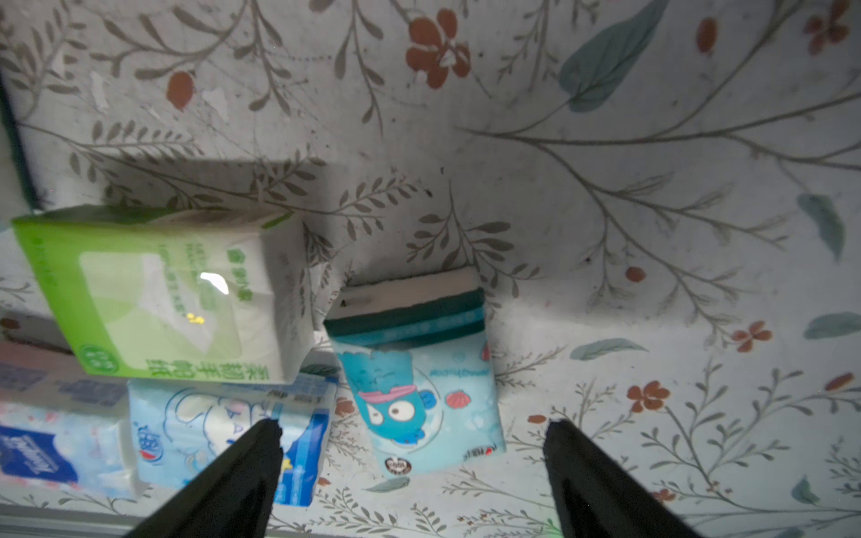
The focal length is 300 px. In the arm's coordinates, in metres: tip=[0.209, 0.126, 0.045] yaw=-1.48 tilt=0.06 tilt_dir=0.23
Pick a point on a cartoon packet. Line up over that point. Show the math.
Cartoon packet: at (419, 390)
Spot straight below the gripper: (419, 401)
Error right in the image ≈ 0.000 m
Error up in the image ≈ 0.004 m
Image right, in the arm's axes = (cos(yaw), sin(yaw)) = (cos(-1.48), sin(-1.48)) = (0.091, -0.996)
Image up, in the arm's axes = (-sin(yaw), cos(yaw)) = (0.996, 0.091)
Move = error right · image right + error up · image up = 0.000 · (0.091, -0.996) + 0.004 · (0.996, 0.091) = (0.004, 0.000) m
Target = tip + move = (0.209, 0.126) + (0.004, 0.000) = (0.213, 0.126) m
Distance to move = √(0.004² + 0.000²) = 0.004 m
Lined up before moving (within 0.02 m)? 0.004 < 0.02, so yes
